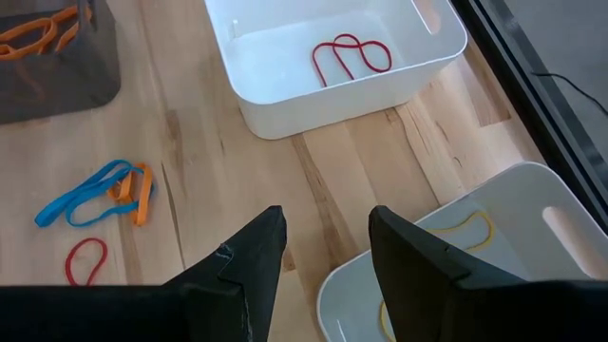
- What's the left-right separation from the fingertips to the light grey basket at x=517, y=261? Reply in plain English.
- I'd say 0.178 m right.
- In the eye-in-hand camera, how far vertically is the light grey basket at x=517, y=261 from the gripper's approach line? Reply in plain English.
- A correction of 0.116 m down.
- find the forward offset of the light grey basket at x=517, y=261 from the fingertips along the gripper's axis
Reply in plain English.
- Approximately 0.130 m.
